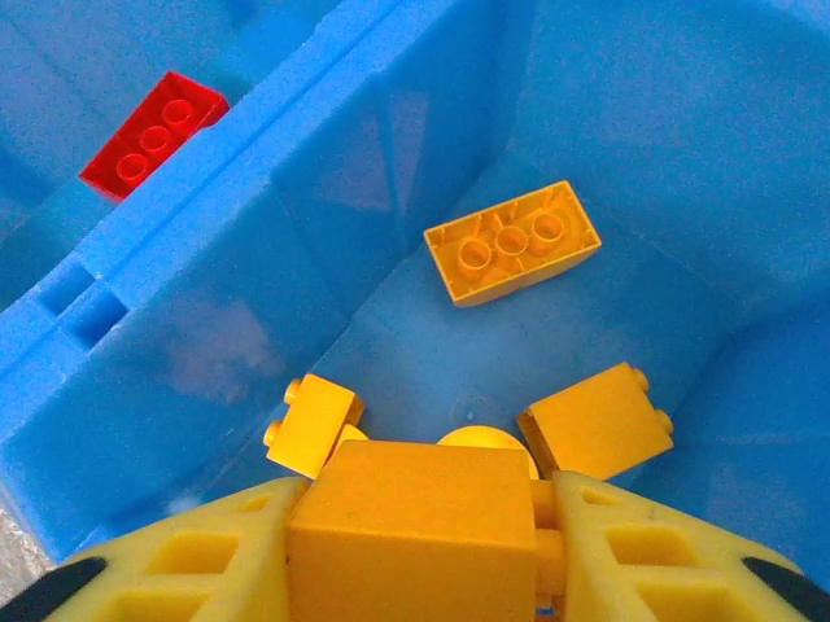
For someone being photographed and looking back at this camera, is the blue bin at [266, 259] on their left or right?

right

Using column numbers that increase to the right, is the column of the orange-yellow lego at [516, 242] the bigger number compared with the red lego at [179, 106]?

yes

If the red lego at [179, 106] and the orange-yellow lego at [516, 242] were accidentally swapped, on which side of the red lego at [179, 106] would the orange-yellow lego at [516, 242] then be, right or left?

left

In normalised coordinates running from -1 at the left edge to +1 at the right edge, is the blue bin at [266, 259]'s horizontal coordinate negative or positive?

negative

